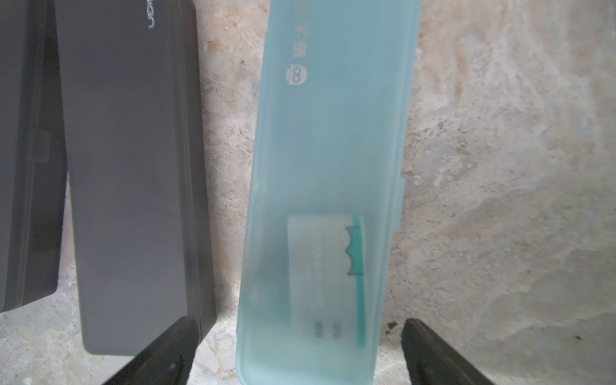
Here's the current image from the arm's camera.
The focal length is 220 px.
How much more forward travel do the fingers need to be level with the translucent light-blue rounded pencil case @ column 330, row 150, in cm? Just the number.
5.2
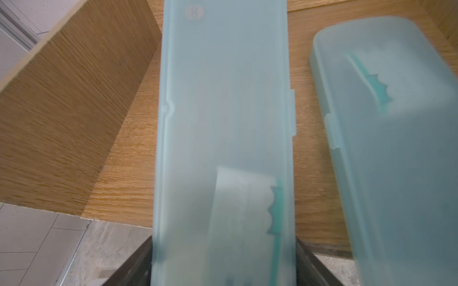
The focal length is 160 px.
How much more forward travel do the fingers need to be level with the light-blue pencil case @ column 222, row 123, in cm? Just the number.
2.2
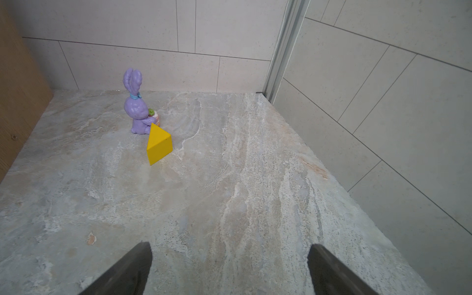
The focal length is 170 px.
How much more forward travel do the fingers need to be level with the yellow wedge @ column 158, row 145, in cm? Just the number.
14.6
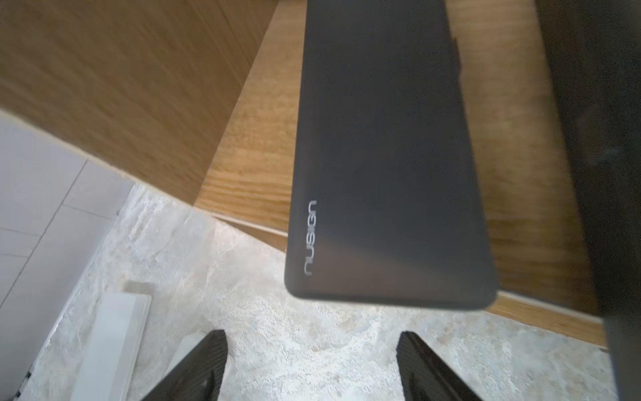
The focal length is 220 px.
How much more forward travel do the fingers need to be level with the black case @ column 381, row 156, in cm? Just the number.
3.1
